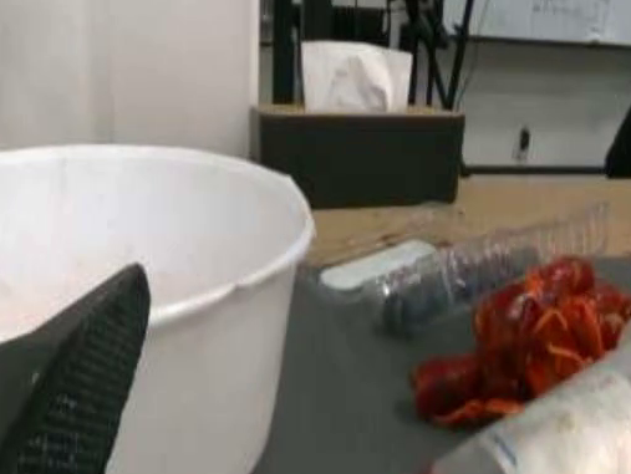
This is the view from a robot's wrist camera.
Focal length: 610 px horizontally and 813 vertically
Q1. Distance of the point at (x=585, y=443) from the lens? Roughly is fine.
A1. Seen from the camera, the point at (x=585, y=443) lies at a depth of 0.20 metres.

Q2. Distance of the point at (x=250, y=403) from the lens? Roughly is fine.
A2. Seen from the camera, the point at (x=250, y=403) lies at a depth of 0.27 metres.

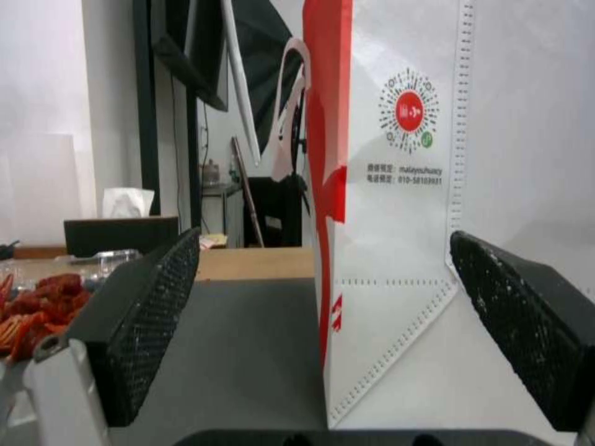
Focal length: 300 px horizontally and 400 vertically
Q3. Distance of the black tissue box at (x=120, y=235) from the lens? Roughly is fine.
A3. Seen from the camera, the black tissue box at (x=120, y=235) lies at a depth of 0.71 metres.

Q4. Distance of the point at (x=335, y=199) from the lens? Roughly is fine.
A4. Seen from the camera, the point at (x=335, y=199) lies at a depth of 0.22 metres.

